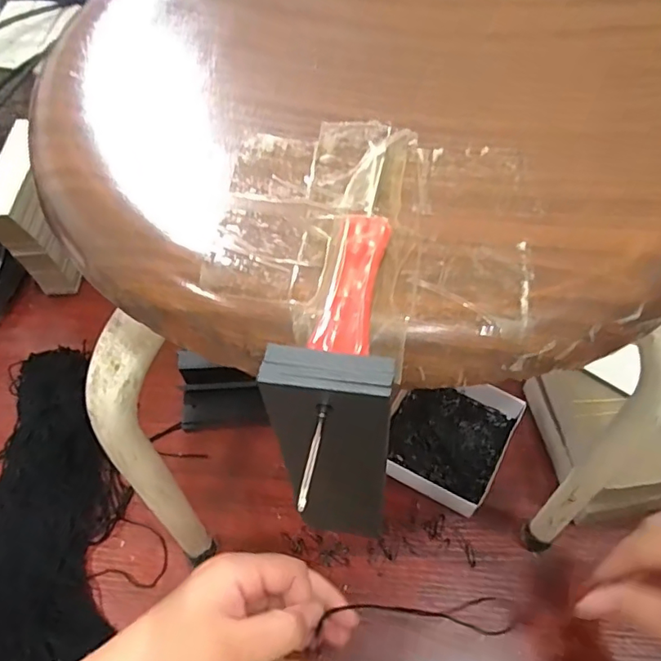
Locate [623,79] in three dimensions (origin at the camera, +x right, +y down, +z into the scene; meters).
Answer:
(0.121, -0.102, 0.232)

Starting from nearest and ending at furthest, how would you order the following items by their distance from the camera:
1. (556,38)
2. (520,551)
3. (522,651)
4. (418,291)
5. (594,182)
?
1. (418,291)
2. (594,182)
3. (556,38)
4. (522,651)
5. (520,551)

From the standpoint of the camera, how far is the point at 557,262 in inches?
6.75

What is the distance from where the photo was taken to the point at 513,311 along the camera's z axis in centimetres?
16.1

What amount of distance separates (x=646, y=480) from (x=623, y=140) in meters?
0.26

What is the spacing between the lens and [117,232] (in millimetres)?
181

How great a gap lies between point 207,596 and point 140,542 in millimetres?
166

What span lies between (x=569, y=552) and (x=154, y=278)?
36.7 centimetres

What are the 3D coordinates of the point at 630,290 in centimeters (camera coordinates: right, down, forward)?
(9.3, -1.2, 16.6)

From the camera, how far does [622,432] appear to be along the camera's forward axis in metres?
0.25

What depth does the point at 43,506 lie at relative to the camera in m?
0.41

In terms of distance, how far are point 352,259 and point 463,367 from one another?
4.8cm

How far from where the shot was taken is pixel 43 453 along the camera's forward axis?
1.419ft

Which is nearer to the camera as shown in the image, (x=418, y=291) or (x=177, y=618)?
(x=418, y=291)

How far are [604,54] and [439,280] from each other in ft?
0.50

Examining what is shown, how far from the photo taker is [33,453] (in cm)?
43.0

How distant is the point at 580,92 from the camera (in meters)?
0.23

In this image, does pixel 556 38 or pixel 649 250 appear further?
pixel 556 38

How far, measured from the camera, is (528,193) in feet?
0.65

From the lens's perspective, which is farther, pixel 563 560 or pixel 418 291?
pixel 563 560

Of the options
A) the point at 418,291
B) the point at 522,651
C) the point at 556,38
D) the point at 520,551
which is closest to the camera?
the point at 418,291

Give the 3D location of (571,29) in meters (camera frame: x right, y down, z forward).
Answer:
(0.108, -0.132, 0.255)

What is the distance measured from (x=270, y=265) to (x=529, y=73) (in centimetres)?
15.5
